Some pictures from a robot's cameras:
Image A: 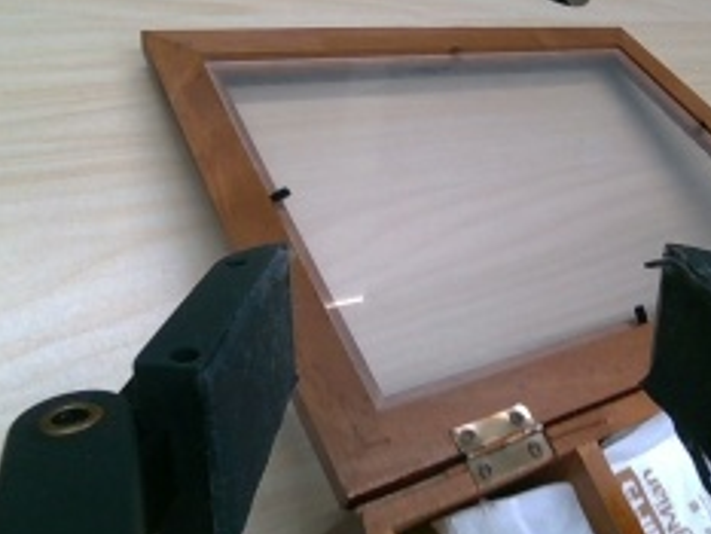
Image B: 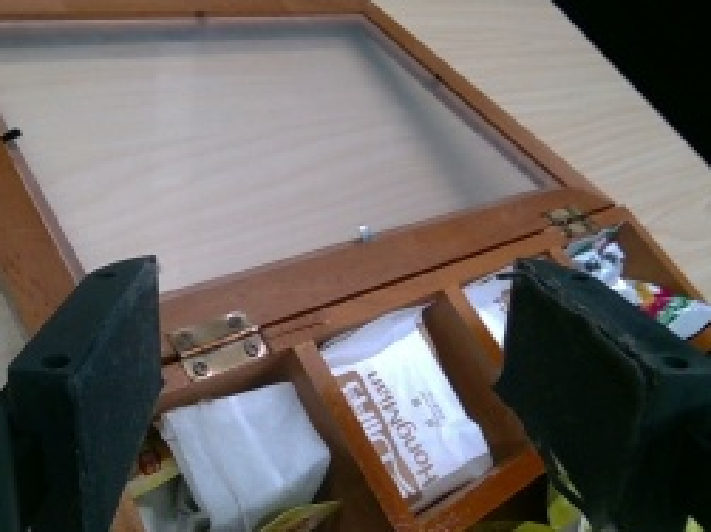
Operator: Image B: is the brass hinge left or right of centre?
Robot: left
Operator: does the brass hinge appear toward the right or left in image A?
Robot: right
